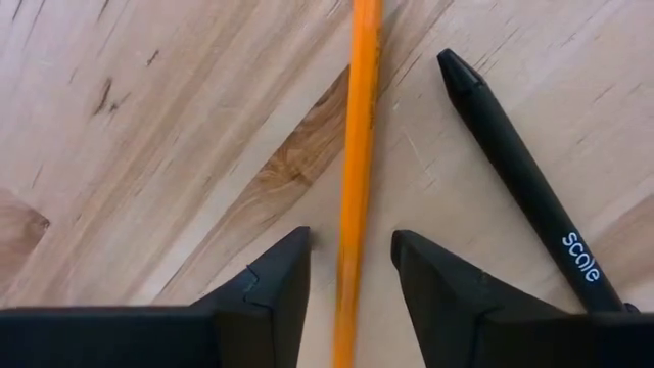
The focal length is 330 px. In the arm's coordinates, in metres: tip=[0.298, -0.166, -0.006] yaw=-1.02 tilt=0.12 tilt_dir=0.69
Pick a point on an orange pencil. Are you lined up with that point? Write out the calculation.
Orange pencil: at (360, 134)
Spot straight below the gripper: (359, 245)
Offset right in the picture ≈ -0.002 m
Offset up in the picture ≈ 0.037 m
Picture right, in the arm's axes = (cos(yaw), sin(yaw)) = (cos(-1.02), sin(-1.02)) = (0.523, -0.852)
Picture up, in the arm's axes = (-sin(yaw), cos(yaw)) = (0.852, 0.523)
Move = offset right × picture right + offset up × picture up = -0.002 × (0.523, -0.852) + 0.037 × (0.852, 0.523) = (0.030, 0.021) m
Target = tip + move = (0.298, -0.166) + (0.030, 0.021) = (0.328, -0.145) m
Distance to move = √(0.030² + 0.021²) = 0.037 m
Lined up (within 0.02 m)? 0.037 ≥ 0.02, so no
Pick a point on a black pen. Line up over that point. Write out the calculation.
Black pen: at (516, 174)
Spot straight below the gripper: (359, 245)
Offset right in the picture ≈ 0.043 m
Offset up in the picture ≈ 0.026 m
Picture right, in the arm's axes = (cos(yaw), sin(yaw)) = (cos(-1.02), sin(-1.02)) = (0.523, -0.852)
Picture up, in the arm's axes = (-sin(yaw), cos(yaw)) = (0.852, 0.523)
Move = offset right × picture right + offset up × picture up = 0.043 × (0.523, -0.852) + 0.026 × (0.852, 0.523) = (0.045, -0.023) m
Target = tip + move = (0.298, -0.166) + (0.045, -0.023) = (0.343, -0.189) m
Distance to move = √(0.045² + (-0.023)²) = 0.051 m
Already lined up (within 0.02 m)? 0.051 ≥ 0.02, so no
